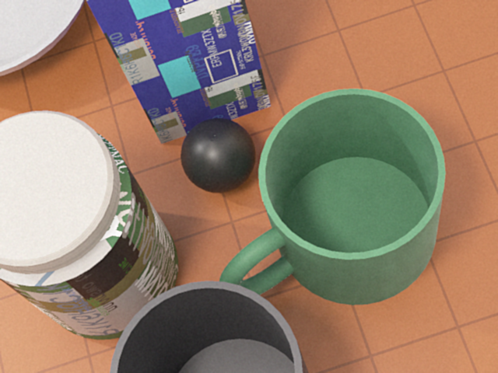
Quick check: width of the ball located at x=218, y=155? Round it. around 4 centimetres
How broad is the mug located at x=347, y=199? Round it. around 9 centimetres
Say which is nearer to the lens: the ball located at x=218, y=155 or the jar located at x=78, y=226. the jar
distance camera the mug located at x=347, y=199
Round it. around 50 centimetres
